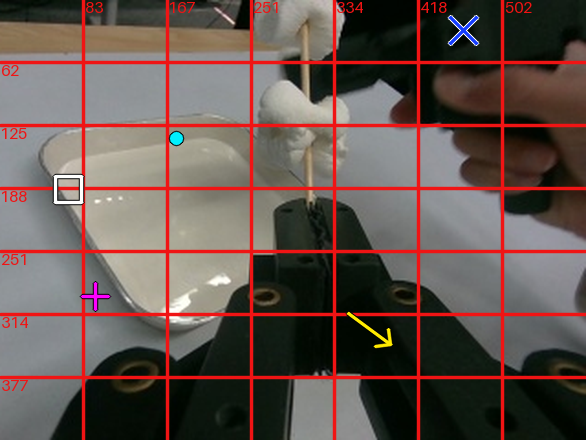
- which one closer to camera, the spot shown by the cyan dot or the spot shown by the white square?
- The spot shown by the white square
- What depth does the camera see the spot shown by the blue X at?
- Roughly 0.155 m
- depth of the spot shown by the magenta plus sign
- Roughly 0.189 m
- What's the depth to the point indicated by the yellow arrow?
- Roughly 0.065 m
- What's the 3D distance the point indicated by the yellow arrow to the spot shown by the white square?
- Roughly 0.222 m
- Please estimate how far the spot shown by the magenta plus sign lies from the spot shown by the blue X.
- Roughly 0.199 m
